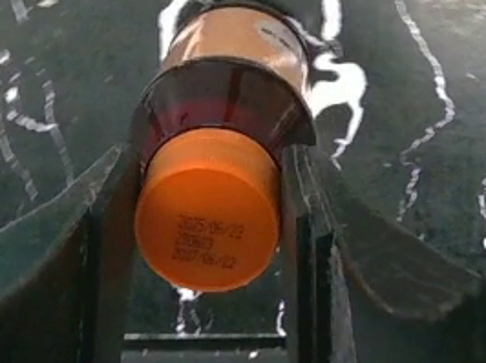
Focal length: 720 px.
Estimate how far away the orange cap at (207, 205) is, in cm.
14.2
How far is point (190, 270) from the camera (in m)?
0.14
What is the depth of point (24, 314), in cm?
6.8
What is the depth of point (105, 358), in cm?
10.9
